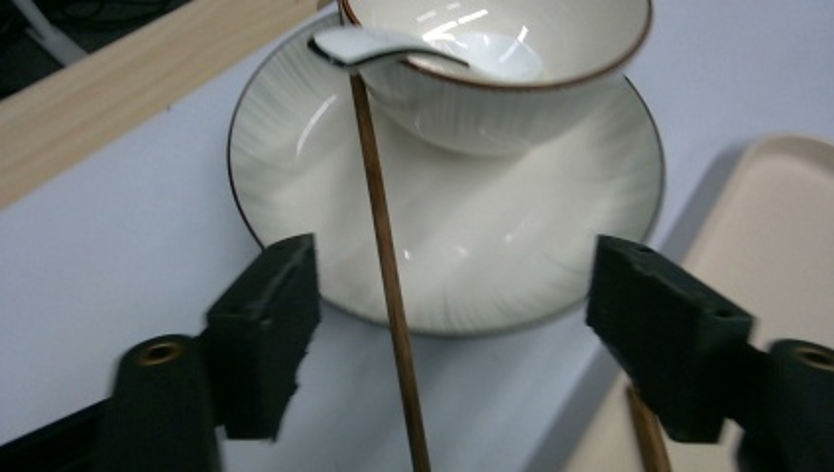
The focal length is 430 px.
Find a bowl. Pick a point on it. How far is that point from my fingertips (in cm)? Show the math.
Where the fingertips would meet: pixel (453, 264), depth ≈ 11.4 cm
Bowl: pixel (545, 48), depth ≈ 19.5 cm
Forward = object depth - fingertip depth = 19.5 - 11.4 = 8.1 cm
Right of the fingertips ≈ 4.9 cm
Down from the fingertips ≈ -9.4 cm
Distance = √(forward² + right² + down²) = √(8.1² + 4.9² + (-9.4)²) = 13.3 cm
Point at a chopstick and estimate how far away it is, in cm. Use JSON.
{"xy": [394, 303], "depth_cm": 15.3}
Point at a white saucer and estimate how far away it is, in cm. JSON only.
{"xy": [498, 221], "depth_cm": 18.9}
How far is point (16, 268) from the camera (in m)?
0.177
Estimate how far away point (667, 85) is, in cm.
24.5
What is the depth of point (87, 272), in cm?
17.7
